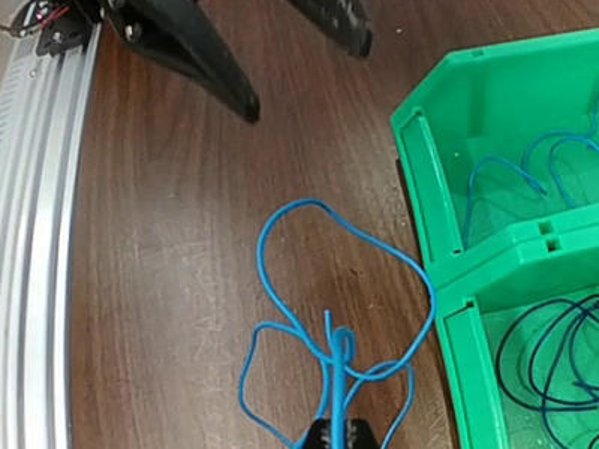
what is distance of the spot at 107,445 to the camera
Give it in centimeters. 29.7
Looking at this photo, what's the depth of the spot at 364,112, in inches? 14.1
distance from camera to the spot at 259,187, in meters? 0.352
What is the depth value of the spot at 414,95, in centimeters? 29.4
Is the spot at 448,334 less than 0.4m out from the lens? yes
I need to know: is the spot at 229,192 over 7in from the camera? yes
